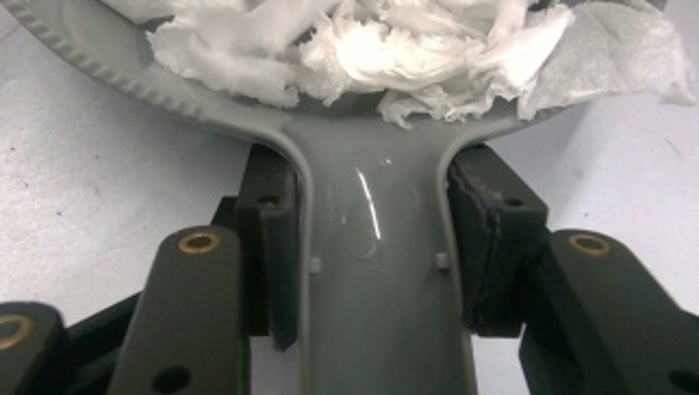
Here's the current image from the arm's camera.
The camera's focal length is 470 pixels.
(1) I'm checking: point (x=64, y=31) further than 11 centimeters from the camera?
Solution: No
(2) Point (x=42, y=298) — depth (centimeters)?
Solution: 9.7 centimeters
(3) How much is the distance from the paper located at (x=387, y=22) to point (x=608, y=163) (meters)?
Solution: 0.076 meters
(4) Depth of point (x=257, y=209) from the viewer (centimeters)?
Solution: 7.7 centimeters
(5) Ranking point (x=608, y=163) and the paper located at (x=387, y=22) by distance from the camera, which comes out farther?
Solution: Point (x=608, y=163)
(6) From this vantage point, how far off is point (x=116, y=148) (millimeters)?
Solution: 108 millimeters
